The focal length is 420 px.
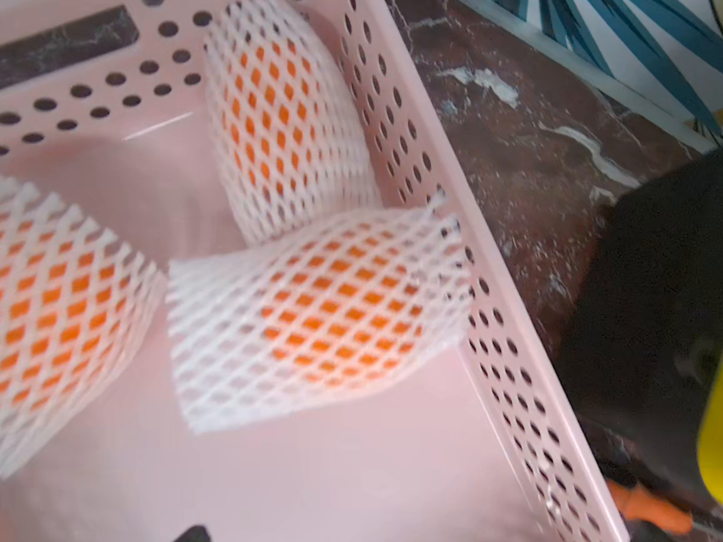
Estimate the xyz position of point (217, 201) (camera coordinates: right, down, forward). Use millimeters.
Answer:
(-76, -34, 245)

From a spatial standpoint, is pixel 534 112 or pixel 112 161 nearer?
pixel 112 161

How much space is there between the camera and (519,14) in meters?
0.302

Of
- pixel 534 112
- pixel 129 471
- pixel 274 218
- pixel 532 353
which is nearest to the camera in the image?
pixel 532 353

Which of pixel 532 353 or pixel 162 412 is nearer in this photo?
pixel 532 353

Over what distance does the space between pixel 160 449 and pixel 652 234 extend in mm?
281

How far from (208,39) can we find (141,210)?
0.088 meters

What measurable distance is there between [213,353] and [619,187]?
0.894ft

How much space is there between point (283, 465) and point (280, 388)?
0.074m

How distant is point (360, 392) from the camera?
191 millimetres

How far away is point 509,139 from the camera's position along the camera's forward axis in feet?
0.896

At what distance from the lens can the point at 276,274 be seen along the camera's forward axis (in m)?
0.183

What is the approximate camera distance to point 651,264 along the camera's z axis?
0.655ft

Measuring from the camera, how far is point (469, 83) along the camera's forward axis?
0.275 meters

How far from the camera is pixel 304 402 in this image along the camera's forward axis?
0.617 feet

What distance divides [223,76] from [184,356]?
0.112 meters

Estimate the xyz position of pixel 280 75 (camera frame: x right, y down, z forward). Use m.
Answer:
(-0.033, -0.078, 0.194)

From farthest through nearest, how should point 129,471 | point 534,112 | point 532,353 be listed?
point 534,112 > point 129,471 > point 532,353

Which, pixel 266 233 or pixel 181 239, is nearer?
pixel 266 233

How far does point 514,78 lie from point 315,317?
0.694 ft

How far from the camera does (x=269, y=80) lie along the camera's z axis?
193 mm

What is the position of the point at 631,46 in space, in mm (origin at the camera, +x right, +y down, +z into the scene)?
(188, -146, 280)

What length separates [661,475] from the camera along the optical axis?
0.142 metres
